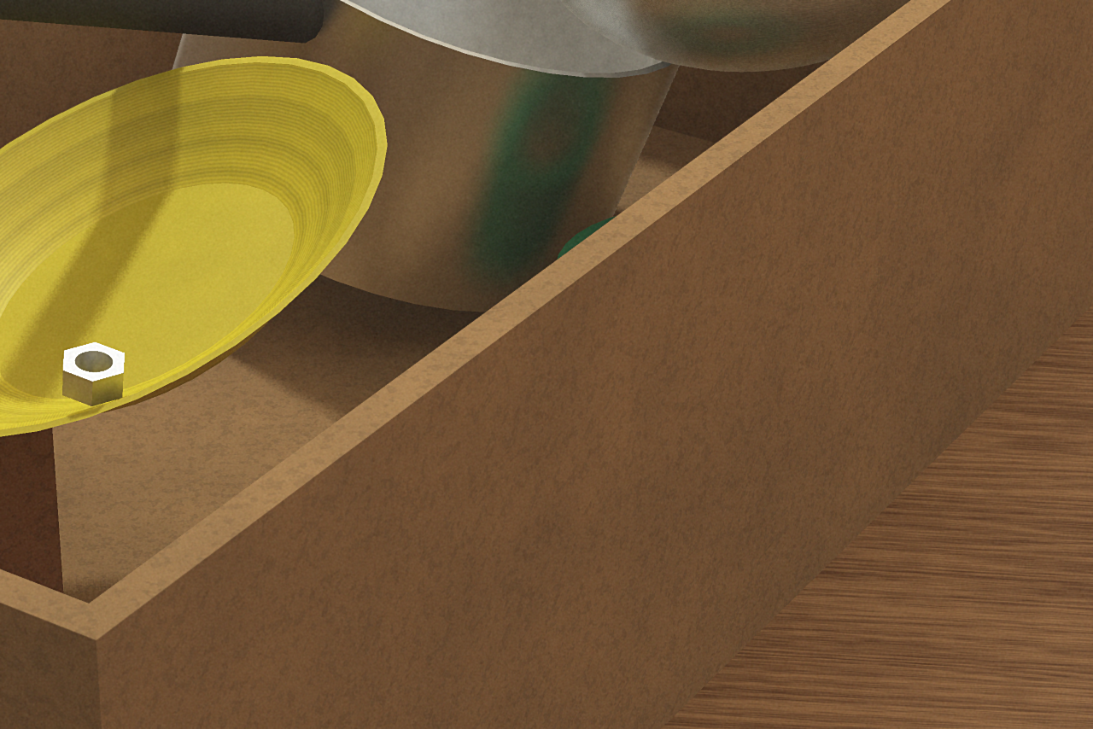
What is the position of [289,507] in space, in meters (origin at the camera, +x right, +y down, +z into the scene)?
(-0.057, 0.032, 0.727)

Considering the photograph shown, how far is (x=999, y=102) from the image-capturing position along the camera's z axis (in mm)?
1035

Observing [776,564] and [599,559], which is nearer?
[599,559]

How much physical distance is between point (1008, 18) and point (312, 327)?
0.895 feet

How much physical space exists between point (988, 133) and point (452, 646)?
0.310m

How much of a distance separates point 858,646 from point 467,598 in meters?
0.202

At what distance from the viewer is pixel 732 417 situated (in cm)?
92.3

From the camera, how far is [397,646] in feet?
2.587

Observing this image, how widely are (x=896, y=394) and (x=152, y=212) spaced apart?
241 mm

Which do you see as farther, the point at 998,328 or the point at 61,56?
the point at 61,56

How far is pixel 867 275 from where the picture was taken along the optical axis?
98.0 centimetres

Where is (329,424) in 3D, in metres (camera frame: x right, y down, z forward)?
(-0.072, 0.020, 1.081)

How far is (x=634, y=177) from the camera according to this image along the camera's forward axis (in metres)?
1.247

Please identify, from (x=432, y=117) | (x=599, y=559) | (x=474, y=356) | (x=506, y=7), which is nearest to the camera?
(x=474, y=356)

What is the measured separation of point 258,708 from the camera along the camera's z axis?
73.9cm

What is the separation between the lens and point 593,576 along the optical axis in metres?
0.873

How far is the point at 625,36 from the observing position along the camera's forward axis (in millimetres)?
1078

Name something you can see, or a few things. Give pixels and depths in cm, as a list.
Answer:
- plate (174, 223): 96.5 cm
